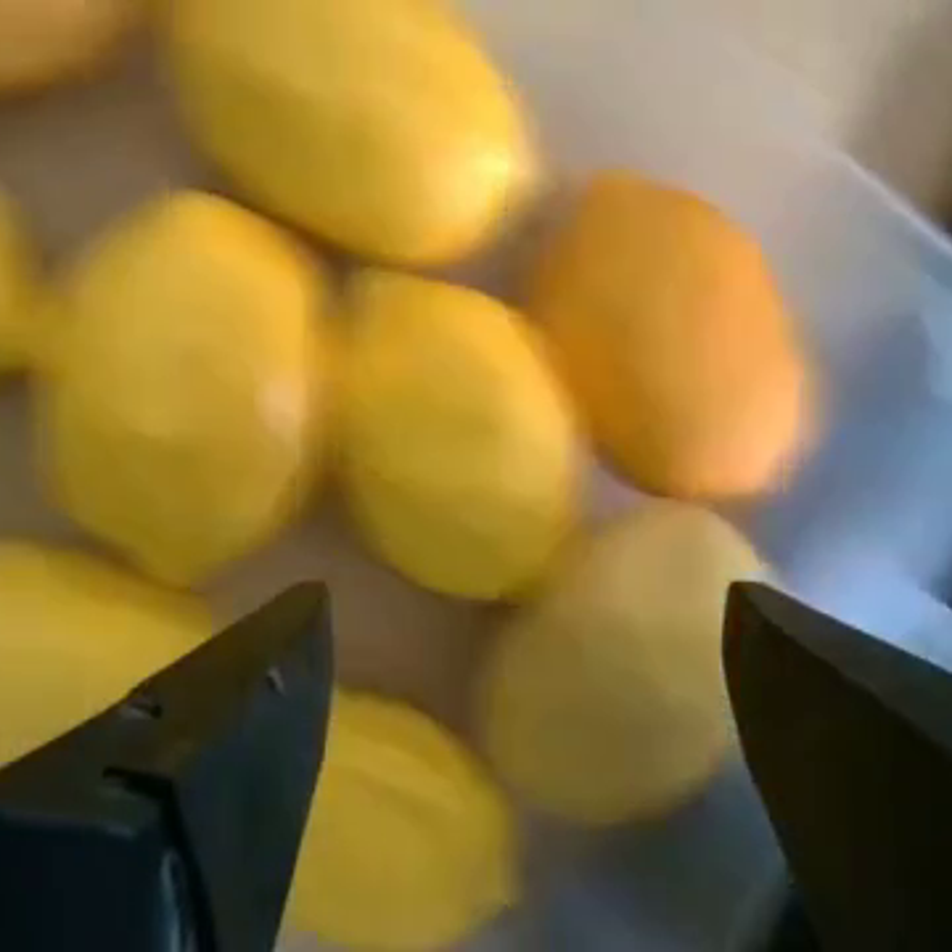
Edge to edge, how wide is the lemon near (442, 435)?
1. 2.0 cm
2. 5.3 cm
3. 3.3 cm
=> 2. 5.3 cm
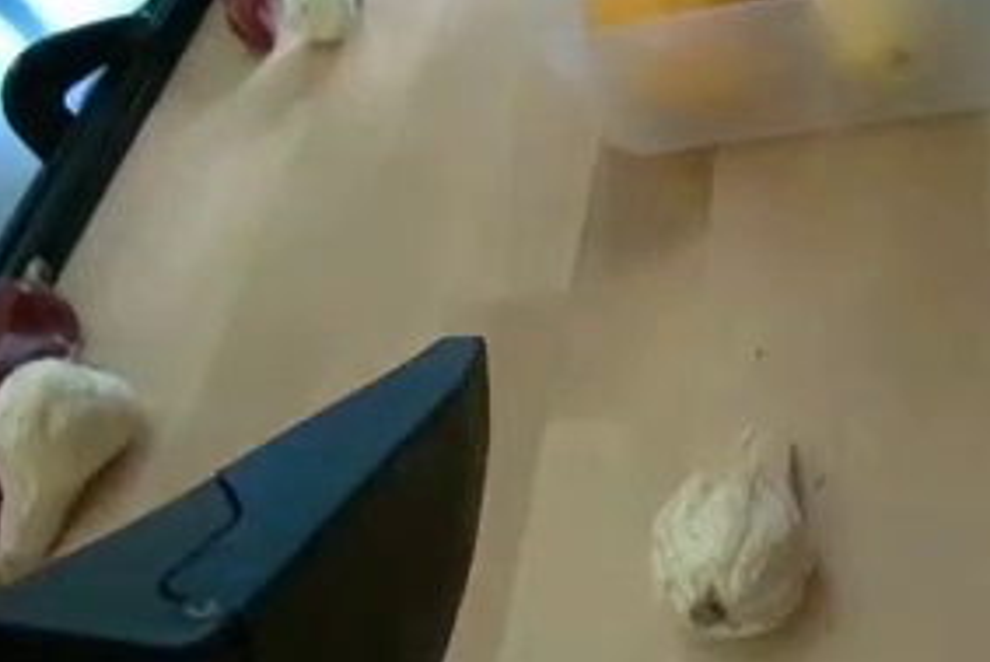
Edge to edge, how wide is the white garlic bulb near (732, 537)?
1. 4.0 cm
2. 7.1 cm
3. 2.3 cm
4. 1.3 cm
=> 1. 4.0 cm
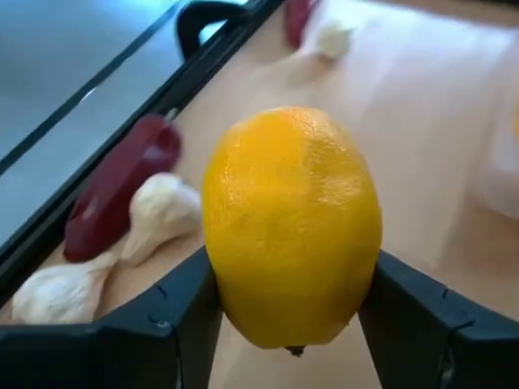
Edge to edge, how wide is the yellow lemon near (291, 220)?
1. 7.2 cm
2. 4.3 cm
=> 2. 4.3 cm
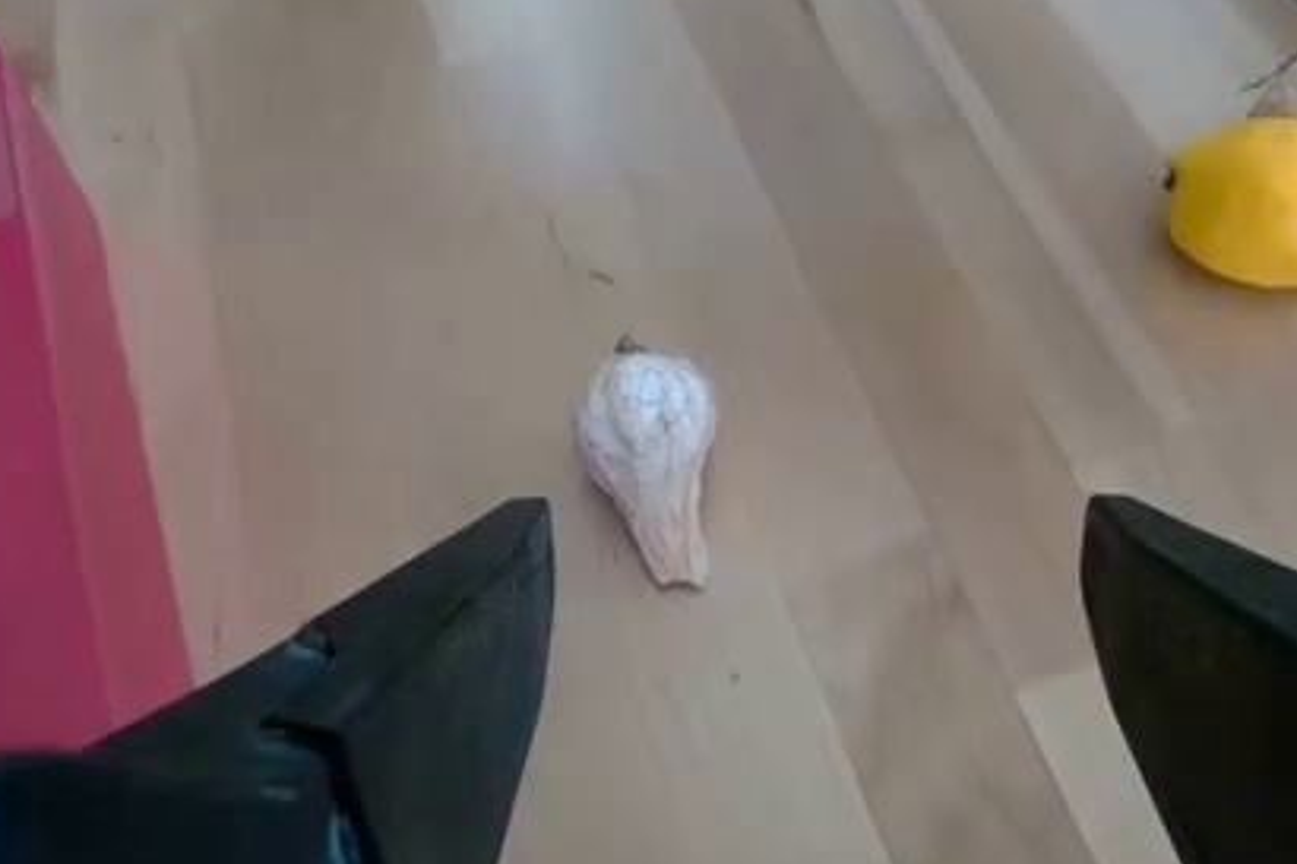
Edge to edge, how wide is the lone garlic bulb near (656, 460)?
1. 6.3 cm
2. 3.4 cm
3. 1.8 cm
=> 2. 3.4 cm
